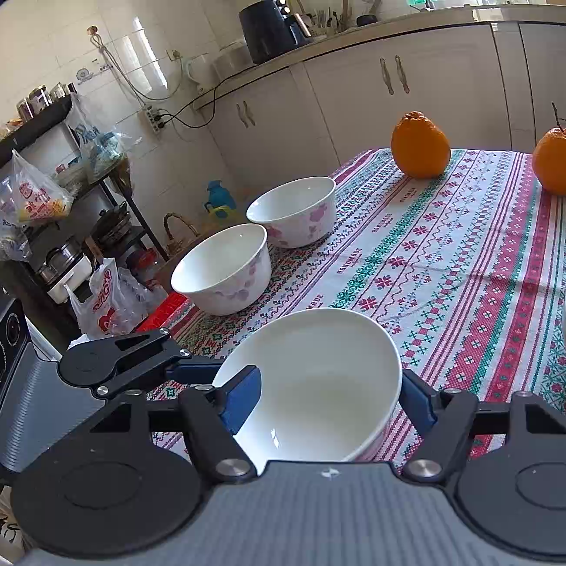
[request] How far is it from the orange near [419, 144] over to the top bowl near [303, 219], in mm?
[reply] Roughly 188 millimeters.
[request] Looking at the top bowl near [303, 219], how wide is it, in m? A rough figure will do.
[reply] Maybe 0.08 meters.
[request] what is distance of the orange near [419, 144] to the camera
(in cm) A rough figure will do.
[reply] Close to 37 centimeters.
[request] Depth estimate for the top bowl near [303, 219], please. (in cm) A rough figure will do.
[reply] About 33 centimeters.
